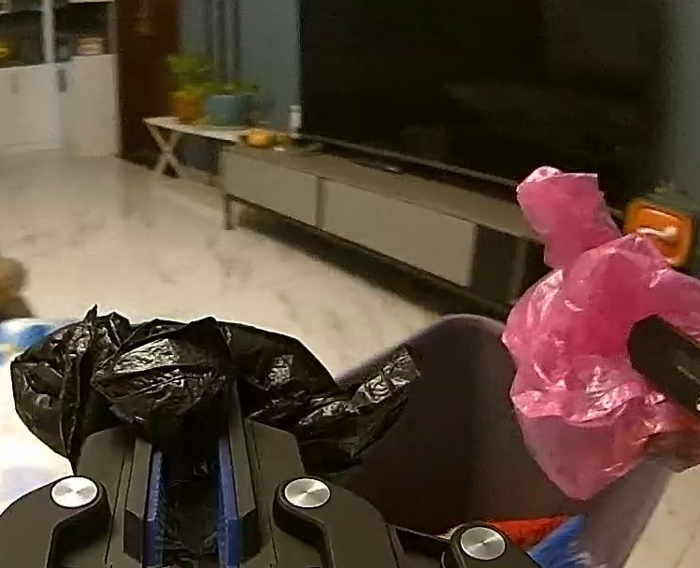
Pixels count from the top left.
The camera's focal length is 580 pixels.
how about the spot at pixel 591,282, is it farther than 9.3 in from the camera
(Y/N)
N
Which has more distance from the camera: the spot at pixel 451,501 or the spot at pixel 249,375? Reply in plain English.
Between the spot at pixel 249,375 and the spot at pixel 451,501, the one lying at greater depth is the spot at pixel 451,501.
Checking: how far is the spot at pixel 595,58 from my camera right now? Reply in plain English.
From the viewpoint of this photo, the spot at pixel 595,58 is 54.9 in away.
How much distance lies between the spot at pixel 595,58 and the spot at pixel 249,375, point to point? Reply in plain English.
A string stretched from the spot at pixel 595,58 to the spot at pixel 249,375 would measure 62.7 in.
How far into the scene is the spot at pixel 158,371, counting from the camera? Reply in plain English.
The distance from the camera to the spot at pixel 158,371 is 4.0 in.
